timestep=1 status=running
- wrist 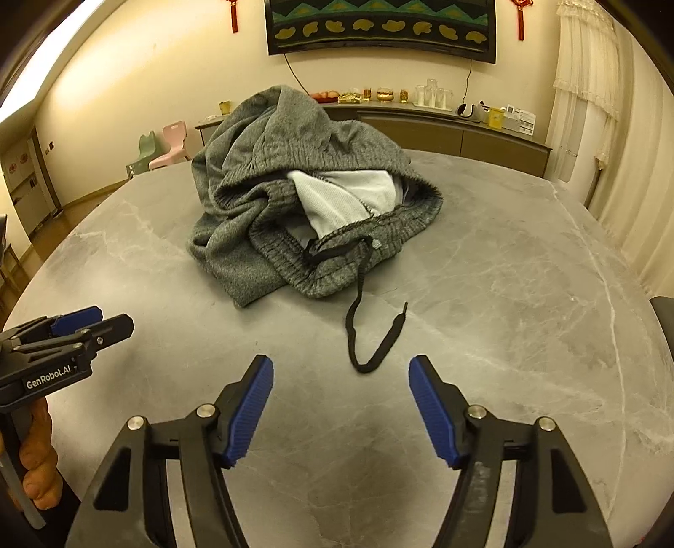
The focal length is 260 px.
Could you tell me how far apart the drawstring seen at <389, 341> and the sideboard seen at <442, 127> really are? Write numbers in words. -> one hundred thirty-seven centimetres
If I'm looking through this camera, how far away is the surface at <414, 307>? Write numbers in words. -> twenty-one centimetres
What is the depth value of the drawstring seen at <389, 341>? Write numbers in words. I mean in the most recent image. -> nineteen centimetres
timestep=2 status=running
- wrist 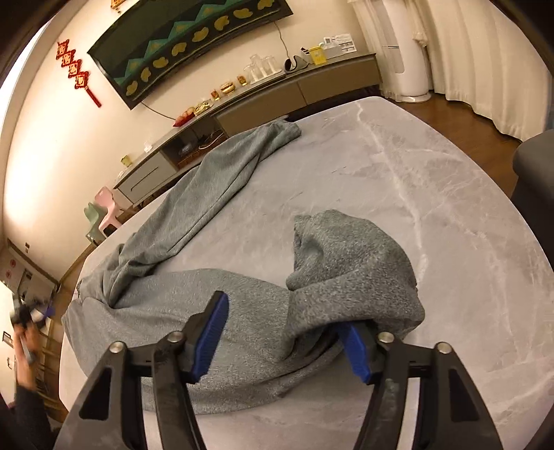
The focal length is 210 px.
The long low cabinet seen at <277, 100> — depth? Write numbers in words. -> one hundred thirteen centimetres
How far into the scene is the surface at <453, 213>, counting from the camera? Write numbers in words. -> seventeen centimetres
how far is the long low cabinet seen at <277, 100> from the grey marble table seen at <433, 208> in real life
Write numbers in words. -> one hundred twenty-seven centimetres
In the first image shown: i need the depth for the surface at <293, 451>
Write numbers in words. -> fourteen centimetres
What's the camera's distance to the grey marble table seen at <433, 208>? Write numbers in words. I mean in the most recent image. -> eighteen centimetres
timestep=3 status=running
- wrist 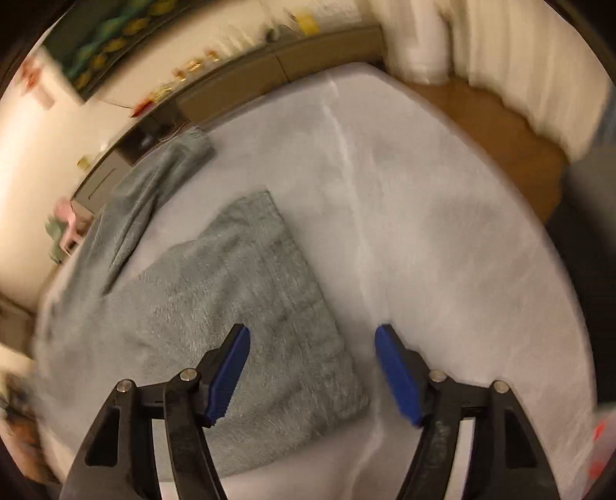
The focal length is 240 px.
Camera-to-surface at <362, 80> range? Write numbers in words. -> twenty-five centimetres
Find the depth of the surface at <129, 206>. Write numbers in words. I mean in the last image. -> twenty-seven centimetres
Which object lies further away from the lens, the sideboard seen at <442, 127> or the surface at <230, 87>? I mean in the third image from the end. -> the surface at <230, 87>
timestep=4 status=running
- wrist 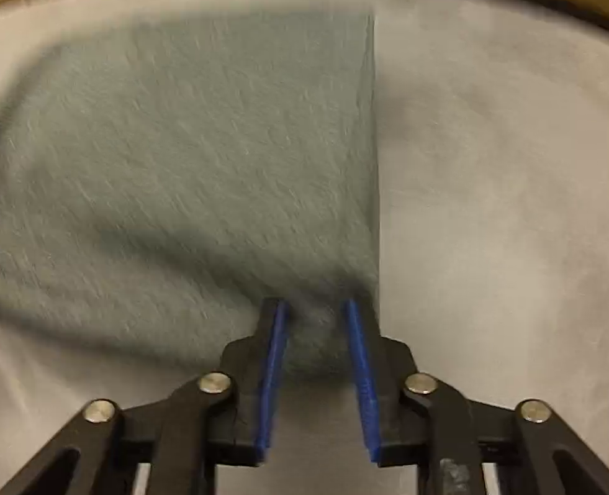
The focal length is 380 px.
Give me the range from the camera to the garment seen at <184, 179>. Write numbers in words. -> eighteen centimetres
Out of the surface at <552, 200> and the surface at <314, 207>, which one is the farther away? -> the surface at <552, 200>
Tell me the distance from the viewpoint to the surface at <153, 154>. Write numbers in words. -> nineteen centimetres
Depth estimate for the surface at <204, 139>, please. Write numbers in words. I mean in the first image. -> one hundred thirty-seven centimetres
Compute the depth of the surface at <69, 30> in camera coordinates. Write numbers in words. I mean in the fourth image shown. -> forty centimetres
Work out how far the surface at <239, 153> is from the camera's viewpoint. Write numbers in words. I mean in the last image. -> eighteen centimetres
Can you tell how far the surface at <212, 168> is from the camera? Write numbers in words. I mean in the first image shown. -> twenty-six centimetres
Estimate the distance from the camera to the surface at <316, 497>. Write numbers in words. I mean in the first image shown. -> twelve centimetres
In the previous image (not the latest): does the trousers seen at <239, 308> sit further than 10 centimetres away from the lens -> yep
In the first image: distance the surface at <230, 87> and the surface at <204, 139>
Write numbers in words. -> forty-five centimetres
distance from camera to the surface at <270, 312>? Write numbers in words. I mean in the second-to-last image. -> fourteen centimetres
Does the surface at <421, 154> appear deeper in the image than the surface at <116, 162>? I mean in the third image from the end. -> nope
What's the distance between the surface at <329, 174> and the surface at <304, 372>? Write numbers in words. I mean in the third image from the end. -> twenty-four centimetres
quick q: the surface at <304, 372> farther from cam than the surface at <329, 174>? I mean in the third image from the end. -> nope
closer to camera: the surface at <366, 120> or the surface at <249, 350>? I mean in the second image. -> the surface at <249, 350>
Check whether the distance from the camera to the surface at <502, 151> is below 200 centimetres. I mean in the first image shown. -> yep
